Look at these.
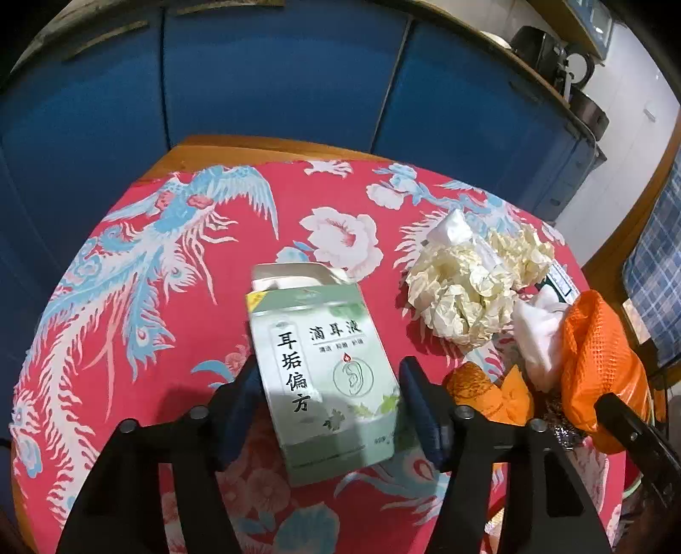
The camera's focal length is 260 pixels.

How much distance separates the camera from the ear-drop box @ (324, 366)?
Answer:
Approx. 0.105 meters.
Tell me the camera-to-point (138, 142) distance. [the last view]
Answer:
Approx. 0.284 meters.
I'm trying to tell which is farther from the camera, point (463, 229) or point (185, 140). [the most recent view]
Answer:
Point (185, 140).
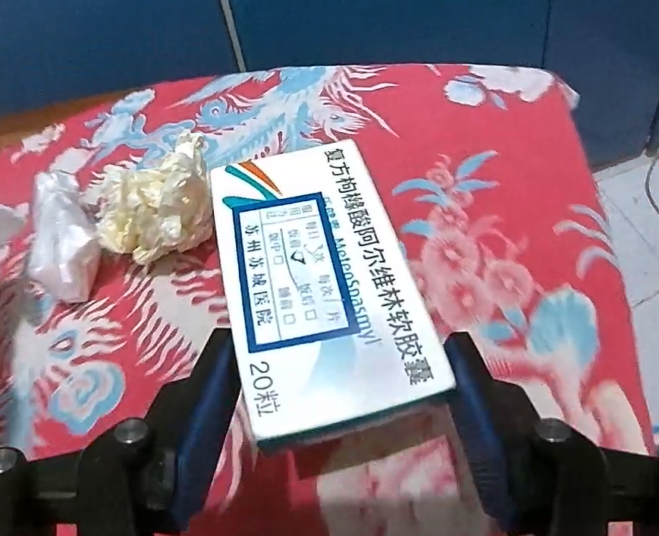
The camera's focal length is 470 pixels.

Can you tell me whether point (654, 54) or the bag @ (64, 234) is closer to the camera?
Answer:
The bag @ (64, 234).
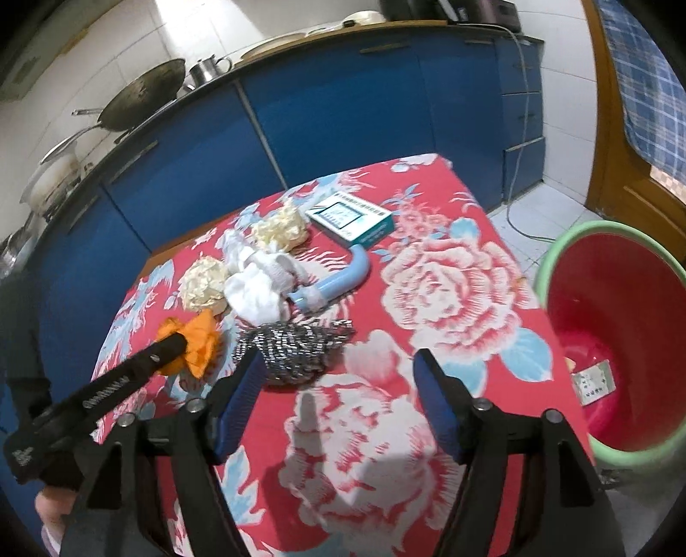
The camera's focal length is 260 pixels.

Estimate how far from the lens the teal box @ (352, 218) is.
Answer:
Approx. 0.241 meters.
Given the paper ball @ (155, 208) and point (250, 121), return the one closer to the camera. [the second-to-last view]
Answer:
The paper ball @ (155, 208).
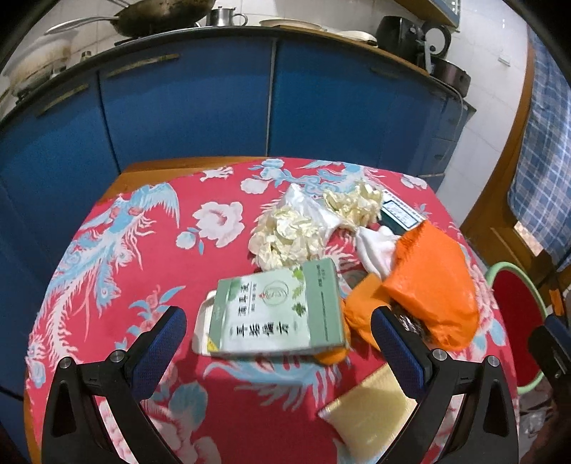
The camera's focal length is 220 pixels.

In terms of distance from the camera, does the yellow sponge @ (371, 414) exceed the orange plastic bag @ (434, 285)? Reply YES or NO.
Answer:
NO.
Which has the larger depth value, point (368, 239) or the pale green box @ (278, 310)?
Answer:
Point (368, 239).
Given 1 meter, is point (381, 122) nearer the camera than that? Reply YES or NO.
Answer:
YES.
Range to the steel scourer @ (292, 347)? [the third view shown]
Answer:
Approx. 0.152 meters.
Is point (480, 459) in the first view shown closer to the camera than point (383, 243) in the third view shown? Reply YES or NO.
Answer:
YES.
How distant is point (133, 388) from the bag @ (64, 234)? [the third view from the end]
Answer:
Approx. 0.079 meters.
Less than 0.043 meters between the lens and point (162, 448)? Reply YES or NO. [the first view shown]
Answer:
NO.
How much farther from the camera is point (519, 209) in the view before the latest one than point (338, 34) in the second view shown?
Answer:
0.431 meters.
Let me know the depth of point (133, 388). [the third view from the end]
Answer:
Approx. 0.172 meters.
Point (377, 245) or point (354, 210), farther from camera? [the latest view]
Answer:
Point (354, 210).
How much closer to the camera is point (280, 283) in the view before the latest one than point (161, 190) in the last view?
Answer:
0.072 meters.
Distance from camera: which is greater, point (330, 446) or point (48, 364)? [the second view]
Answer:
Point (48, 364).
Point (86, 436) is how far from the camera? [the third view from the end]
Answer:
Approx. 0.161 meters.
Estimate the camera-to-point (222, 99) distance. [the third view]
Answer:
Approx. 0.416 meters.
